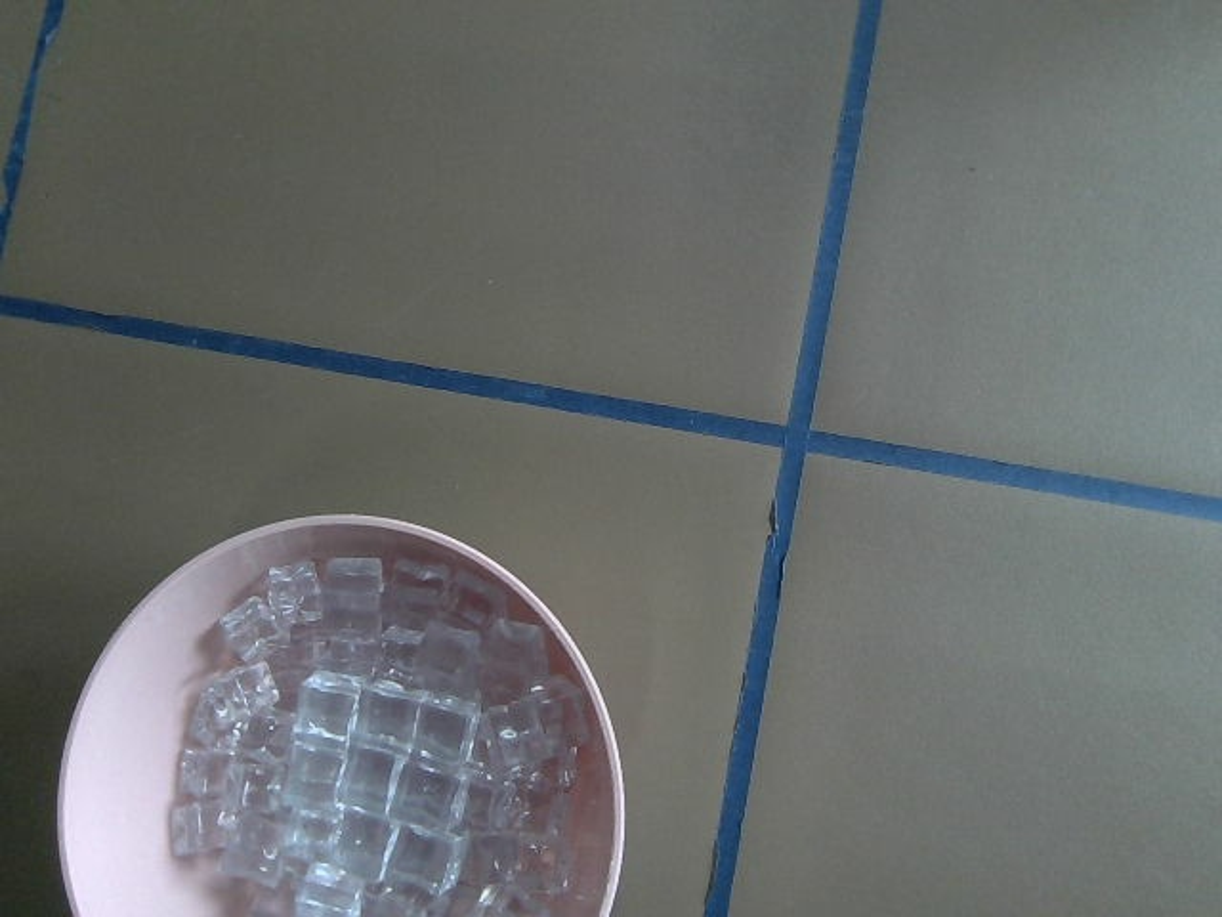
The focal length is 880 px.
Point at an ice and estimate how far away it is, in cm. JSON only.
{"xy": [426, 858], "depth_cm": 34.1}
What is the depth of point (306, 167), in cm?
42.9
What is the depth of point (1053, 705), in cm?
38.2
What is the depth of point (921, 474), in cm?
39.4
